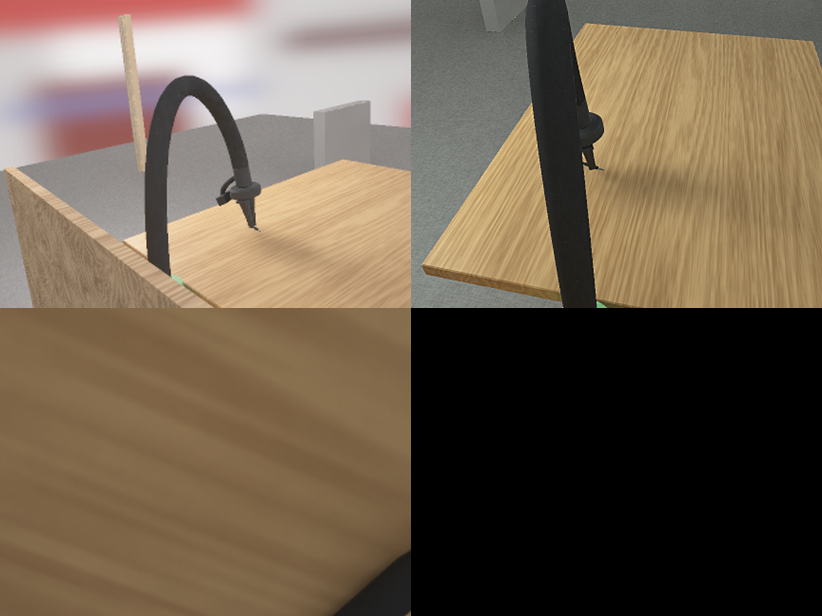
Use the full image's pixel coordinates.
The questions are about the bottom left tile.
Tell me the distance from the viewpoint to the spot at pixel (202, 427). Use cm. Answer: 8.2 centimetres
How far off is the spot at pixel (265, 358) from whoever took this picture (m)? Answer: 0.078 metres
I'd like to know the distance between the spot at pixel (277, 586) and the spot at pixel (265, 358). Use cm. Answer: 3.7 centimetres
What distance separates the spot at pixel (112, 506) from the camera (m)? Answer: 0.088 metres
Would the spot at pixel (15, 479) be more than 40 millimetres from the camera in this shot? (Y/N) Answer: Y
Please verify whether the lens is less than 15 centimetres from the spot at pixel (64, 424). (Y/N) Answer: Y
